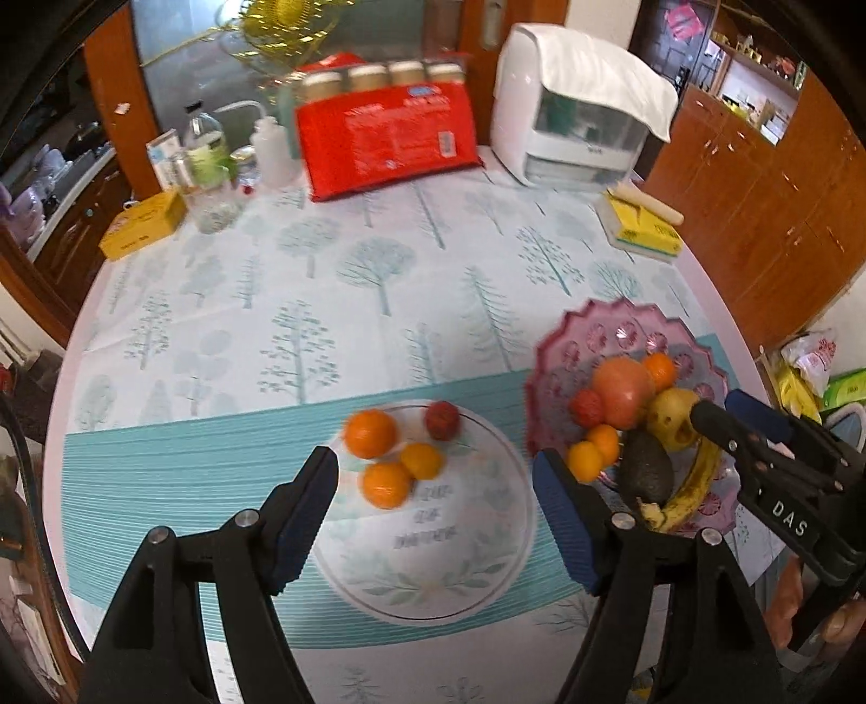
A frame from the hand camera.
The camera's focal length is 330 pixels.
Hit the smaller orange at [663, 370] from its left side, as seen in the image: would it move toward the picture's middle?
no
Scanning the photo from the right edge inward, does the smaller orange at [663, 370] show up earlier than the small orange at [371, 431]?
yes
